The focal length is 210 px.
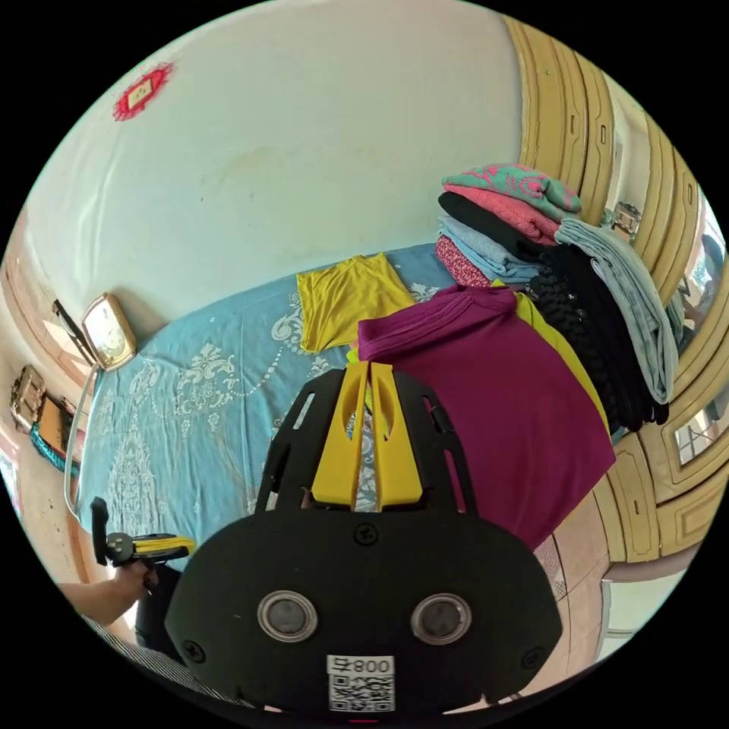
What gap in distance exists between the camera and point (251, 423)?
432 mm

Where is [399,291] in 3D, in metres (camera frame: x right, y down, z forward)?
(0.099, -0.237, 0.608)

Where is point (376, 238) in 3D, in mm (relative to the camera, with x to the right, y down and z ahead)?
(37, -518, 746)

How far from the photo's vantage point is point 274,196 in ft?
1.717

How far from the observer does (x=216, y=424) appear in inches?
17.09

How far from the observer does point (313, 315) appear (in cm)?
57.1

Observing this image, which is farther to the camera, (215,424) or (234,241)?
(234,241)

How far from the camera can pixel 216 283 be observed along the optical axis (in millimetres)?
693

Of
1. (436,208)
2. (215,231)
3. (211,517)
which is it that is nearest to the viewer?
(211,517)

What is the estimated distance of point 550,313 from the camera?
0.349 meters

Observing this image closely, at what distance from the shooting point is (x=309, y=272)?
2.342 ft

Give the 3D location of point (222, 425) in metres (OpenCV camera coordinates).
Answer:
(-0.350, 0.134, 0.432)

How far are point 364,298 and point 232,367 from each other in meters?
0.430

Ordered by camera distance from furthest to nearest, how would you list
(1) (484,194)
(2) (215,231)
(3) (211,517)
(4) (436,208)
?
(4) (436,208) > (2) (215,231) > (1) (484,194) > (3) (211,517)

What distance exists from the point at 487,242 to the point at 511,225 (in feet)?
0.284

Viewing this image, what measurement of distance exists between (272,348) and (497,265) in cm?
65.3

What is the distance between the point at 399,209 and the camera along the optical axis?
668mm

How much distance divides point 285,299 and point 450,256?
1.875ft

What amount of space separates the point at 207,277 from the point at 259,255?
9.43 inches

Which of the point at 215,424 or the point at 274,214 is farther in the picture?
the point at 274,214

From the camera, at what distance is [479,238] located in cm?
49.0

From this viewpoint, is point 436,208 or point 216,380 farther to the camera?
point 436,208
